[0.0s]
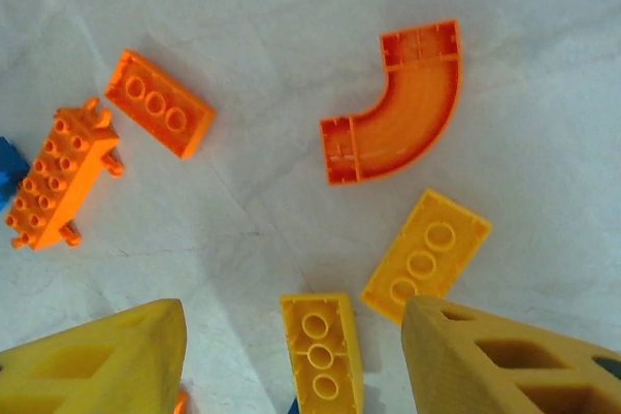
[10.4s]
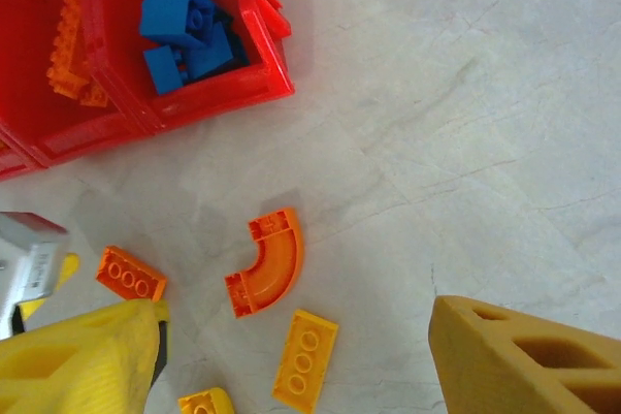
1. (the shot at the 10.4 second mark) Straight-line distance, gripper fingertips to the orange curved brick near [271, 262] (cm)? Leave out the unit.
20.5
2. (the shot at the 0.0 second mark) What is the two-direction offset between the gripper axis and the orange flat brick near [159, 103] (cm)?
7.3 to the left and 0.4 up
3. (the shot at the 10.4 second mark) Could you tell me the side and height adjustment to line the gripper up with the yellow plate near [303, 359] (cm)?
1.0 to the right and 17.2 down
